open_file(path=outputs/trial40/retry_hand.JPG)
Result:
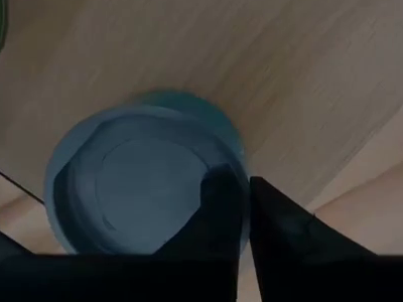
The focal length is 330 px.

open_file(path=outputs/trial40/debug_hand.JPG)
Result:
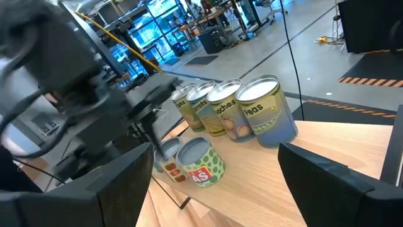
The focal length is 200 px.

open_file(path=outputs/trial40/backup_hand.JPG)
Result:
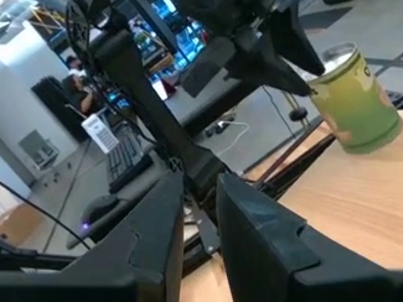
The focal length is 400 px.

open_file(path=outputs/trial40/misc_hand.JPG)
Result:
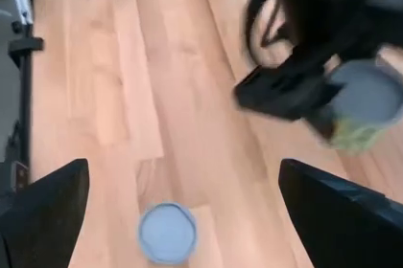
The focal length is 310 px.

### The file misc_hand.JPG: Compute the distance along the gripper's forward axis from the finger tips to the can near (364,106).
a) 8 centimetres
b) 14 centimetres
b)

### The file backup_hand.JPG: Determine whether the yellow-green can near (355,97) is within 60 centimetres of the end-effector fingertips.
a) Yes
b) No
a)

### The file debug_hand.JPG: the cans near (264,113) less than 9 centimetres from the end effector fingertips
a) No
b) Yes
a)

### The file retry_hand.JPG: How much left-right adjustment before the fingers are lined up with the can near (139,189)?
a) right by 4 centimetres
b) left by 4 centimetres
b)

